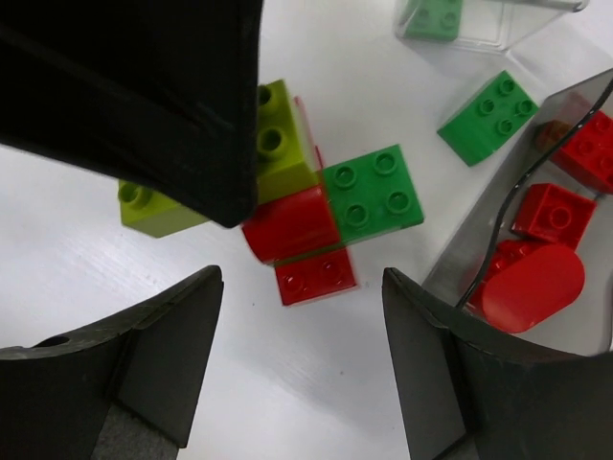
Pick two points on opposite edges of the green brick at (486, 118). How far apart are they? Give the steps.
Actual size ~ 3.2 cm
Edge pixels: (470, 100), (507, 140)
Size in pixels = sqrt((507 - 470)**2 + (140 - 100)**2) = 54 px
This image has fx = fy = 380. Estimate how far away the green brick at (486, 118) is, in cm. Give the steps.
Depth = focal length * actual size / size in pixels = 380 * 3.2 / 54 = 22.5 cm
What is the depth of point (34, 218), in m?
0.238
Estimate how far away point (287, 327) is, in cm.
24.8
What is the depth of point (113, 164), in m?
0.084
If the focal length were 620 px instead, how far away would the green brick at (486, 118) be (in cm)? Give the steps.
Depth = focal length * actual size / size in pixels = 620 * 3.2 / 54 = 36.7 cm
